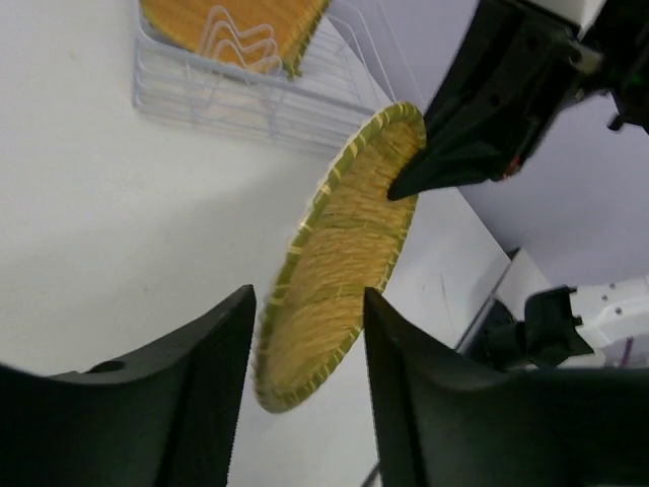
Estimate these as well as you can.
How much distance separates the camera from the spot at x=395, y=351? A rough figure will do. 86 mm
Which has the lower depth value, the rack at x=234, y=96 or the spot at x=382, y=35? The rack at x=234, y=96
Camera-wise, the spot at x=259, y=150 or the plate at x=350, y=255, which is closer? The plate at x=350, y=255
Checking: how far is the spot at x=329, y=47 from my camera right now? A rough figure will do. 752 mm
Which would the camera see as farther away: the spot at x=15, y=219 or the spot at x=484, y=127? The spot at x=15, y=219
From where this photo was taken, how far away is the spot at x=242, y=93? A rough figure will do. 560 mm
